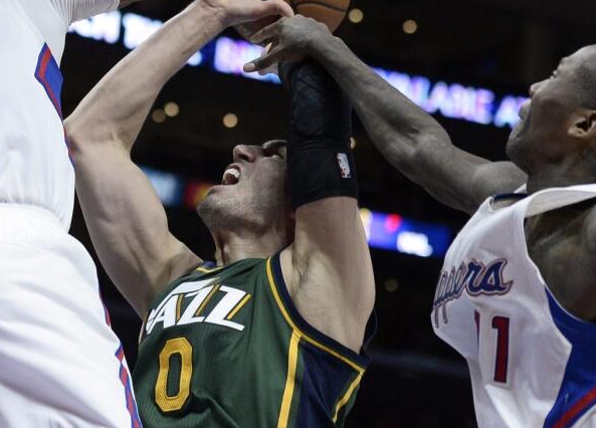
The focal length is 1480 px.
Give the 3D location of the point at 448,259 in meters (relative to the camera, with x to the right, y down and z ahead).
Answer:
(0.39, 0.12, 3.82)

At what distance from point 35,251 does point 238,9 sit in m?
1.46

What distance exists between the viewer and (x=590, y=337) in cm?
336

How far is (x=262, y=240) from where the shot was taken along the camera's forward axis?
4.85 meters

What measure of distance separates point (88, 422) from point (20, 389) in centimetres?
17

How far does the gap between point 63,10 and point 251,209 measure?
1.13 metres

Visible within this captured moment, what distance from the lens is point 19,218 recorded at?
11.7ft

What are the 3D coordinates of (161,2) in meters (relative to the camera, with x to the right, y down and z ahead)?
(-2.09, -3.24, 22.61)

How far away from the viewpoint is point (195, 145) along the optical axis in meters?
26.7

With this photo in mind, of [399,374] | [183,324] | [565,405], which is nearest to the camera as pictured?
[565,405]

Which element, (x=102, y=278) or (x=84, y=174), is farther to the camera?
(x=102, y=278)

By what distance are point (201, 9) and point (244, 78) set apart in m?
18.4

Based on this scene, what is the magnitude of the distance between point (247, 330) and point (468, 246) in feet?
2.98

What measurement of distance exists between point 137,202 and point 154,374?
2.53 feet

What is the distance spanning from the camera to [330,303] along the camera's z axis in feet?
14.4

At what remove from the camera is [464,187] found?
13.8 ft

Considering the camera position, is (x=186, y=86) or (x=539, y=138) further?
(x=186, y=86)

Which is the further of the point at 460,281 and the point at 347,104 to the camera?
the point at 347,104

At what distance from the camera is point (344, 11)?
16.7 feet

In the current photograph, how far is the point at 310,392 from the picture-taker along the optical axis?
13.9 ft

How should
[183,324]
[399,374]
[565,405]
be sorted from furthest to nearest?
1. [399,374]
2. [183,324]
3. [565,405]

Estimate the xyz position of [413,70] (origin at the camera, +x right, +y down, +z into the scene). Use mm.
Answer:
(1846, -2288, 23637)

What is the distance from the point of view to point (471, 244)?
3.66 metres
